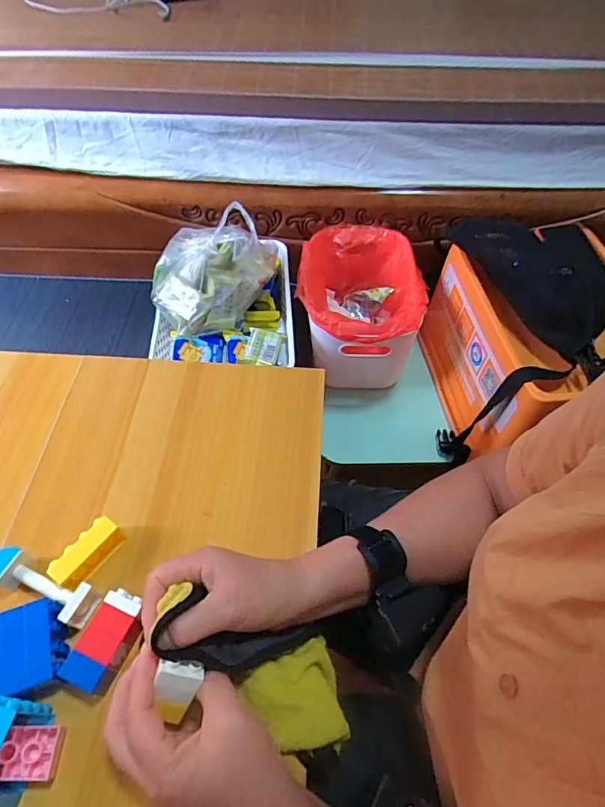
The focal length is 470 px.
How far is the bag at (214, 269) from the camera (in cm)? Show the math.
Edges: (173, 329), (272, 242)
Actual size: about 19.5 cm
Size in the image = sqrt((272 - 173)^2 + (329 - 242)^2) = 132 px
Depth = focal length * actual size / size in the image = 470 * 19.5 / 132 = 69.4 cm
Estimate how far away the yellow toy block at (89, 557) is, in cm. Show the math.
Edges: (55, 583), (116, 524)
Actual size: about 7.6 cm
Size in the image = sqrt((116 - 55)^2 + (583 - 524)^2) = 85 px
Depth = focal length * actual size / size in the image = 470 * 7.6 / 85 = 42.0 cm
